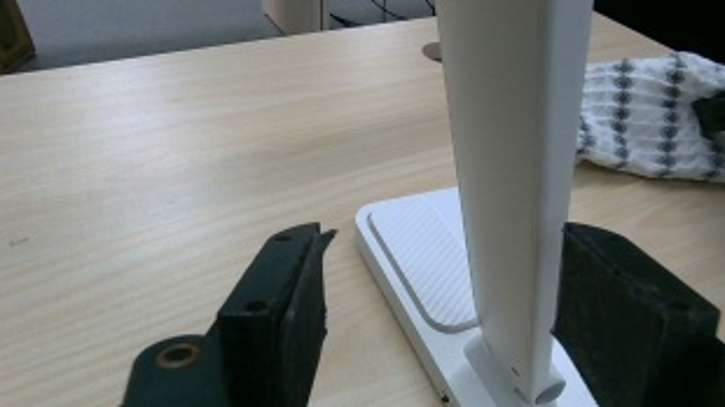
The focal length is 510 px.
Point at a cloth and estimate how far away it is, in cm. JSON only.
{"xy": [641, 136], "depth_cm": 35.6}
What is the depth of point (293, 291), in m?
0.078
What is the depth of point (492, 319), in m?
0.176
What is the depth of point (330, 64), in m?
0.457
